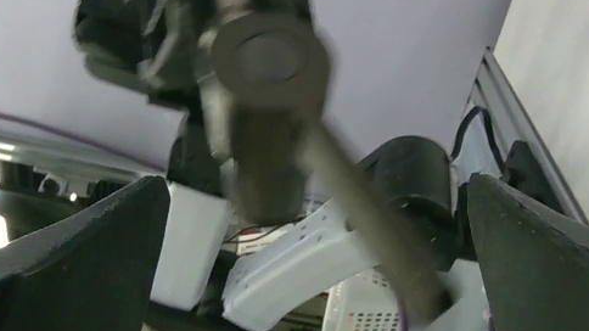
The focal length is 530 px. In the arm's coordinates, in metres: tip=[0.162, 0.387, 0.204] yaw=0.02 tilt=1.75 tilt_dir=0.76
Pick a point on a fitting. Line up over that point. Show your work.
Fitting: at (267, 68)
Going straight down, the gripper lands at: (315, 183)
Gap right in the picture ≈ 0.029 m (measured parallel to the ground, though from here the point appears left of the landing spot)
Gap up in the picture ≈ 0.000 m
Picture right, in the arm's axes = (cos(yaw), sin(yaw)) = (cos(0.02), sin(0.02)) = (1.000, 0.020)
Picture up, in the arm's axes = (-sin(yaw), cos(yaw)) = (-0.020, 1.000)
Move = gap right × picture right + gap up × picture up = 0.029 × (1.000, 0.020) + 0.000 × (-0.020, 1.000) = (0.029, 0.001) m
Target = tip + move = (0.162, 0.387) + (0.029, 0.001) = (0.191, 0.388) m
Length of the move = √(0.029² + 0.001²) = 0.029 m
Lined up before the move (within 0.02 m)? 0.029 ≥ 0.02, so no
